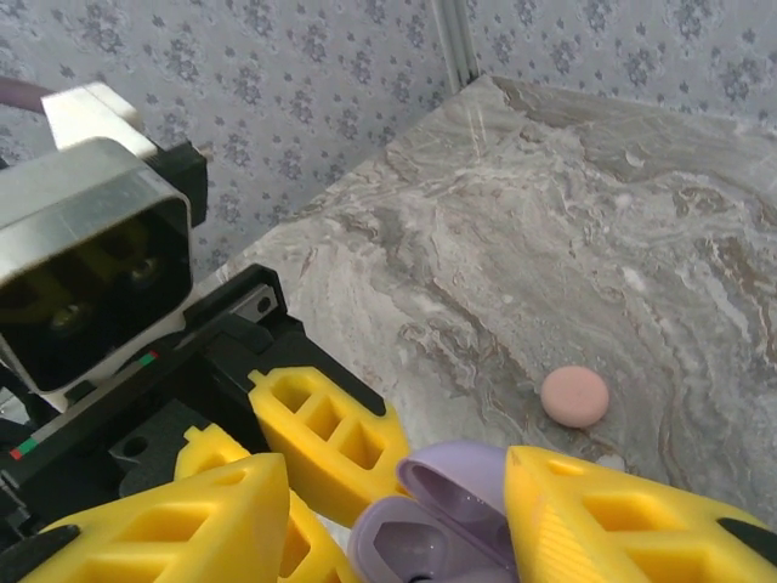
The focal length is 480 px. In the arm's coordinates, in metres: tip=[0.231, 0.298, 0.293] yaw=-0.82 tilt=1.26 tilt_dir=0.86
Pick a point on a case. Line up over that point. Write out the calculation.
Case: at (449, 531)
Where the gripper would land: (423, 509)
Error right in the image ≈ 0.004 m
Error up in the image ≈ -0.003 m
Image right, in the arm's axes = (cos(yaw), sin(yaw)) = (cos(-0.82), sin(-0.82)) = (0.682, -0.731)
Image up, in the arm's axes = (-sin(yaw), cos(yaw)) = (0.731, 0.682)
Move = error right × image right + error up × image up = 0.004 × (0.682, -0.731) + (-0.003) × (0.731, 0.682) = (0.001, -0.005) m
New position = tip + move = (0.231, 0.298) + (0.001, -0.005) = (0.232, 0.293) m
Length of the move = √(0.001² + (-0.005)²) = 0.005 m
Lined up already (within 0.02 m)? 0.005 < 0.02, so yes
